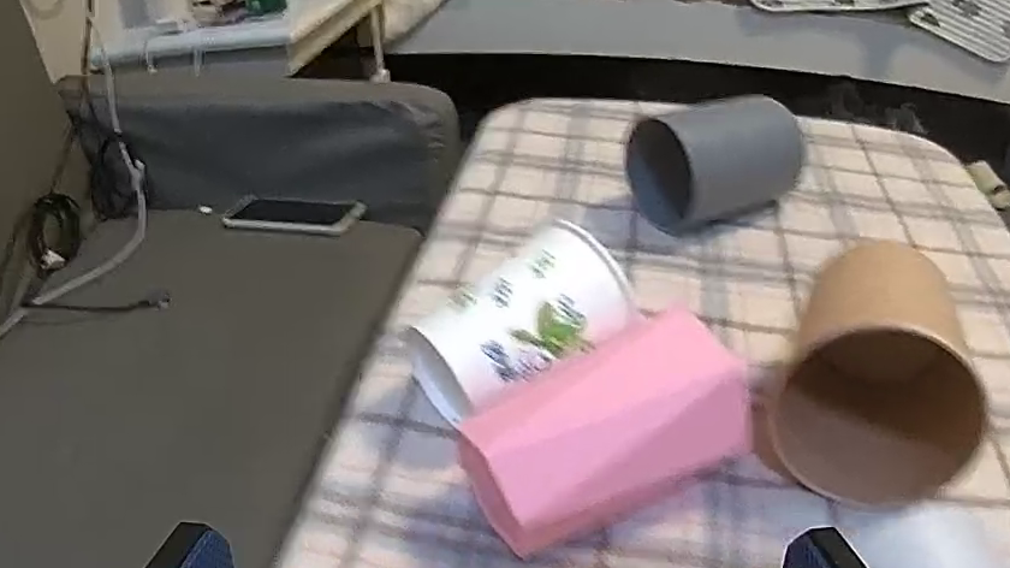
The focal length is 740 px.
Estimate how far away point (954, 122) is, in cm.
161.4
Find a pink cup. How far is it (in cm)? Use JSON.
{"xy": [595, 438], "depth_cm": 24.4}
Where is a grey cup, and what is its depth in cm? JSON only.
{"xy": [716, 160], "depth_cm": 39.8}
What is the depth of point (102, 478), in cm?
54.9
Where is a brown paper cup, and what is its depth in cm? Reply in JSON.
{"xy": [877, 410], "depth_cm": 30.5}
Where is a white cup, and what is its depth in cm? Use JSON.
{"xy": [563, 296], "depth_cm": 29.4}
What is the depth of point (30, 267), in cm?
75.7
